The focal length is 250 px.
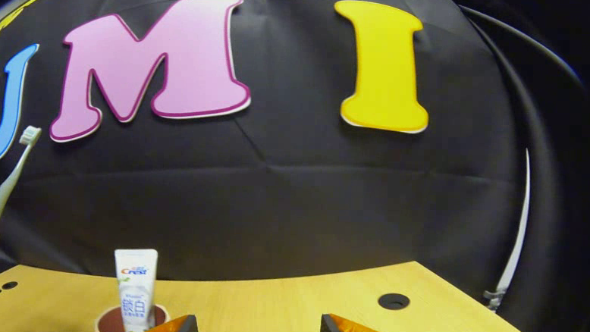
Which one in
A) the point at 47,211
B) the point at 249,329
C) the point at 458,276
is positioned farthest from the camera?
the point at 458,276

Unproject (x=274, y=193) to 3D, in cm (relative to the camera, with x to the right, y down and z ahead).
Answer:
(-3.4, 5.1, 39.7)

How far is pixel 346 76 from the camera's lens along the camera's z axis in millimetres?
389

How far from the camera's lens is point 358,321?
10.83 inches

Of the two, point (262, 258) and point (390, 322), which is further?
point (262, 258)

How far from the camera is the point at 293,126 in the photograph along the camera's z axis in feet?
1.265

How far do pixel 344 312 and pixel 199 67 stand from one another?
0.484 meters

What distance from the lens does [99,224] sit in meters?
0.346

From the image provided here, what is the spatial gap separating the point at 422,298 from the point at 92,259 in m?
0.674

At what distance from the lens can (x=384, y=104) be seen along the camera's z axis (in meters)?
0.399

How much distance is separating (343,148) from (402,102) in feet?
0.496

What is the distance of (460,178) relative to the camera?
447mm

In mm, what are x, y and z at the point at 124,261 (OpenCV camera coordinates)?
(-171, 103, 185)

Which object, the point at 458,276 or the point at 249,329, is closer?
the point at 249,329

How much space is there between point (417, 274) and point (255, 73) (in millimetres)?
519

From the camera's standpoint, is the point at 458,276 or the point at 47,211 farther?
the point at 458,276

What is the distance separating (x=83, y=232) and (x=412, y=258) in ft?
2.378

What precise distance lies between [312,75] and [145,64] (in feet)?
0.884

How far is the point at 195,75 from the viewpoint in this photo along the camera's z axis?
0.338 meters

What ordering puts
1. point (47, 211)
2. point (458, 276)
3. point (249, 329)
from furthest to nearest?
point (458, 276)
point (47, 211)
point (249, 329)

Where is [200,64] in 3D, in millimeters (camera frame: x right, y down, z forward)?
(-137, -189, 338)

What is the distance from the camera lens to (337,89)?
390 mm

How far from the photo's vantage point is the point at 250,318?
28.8cm
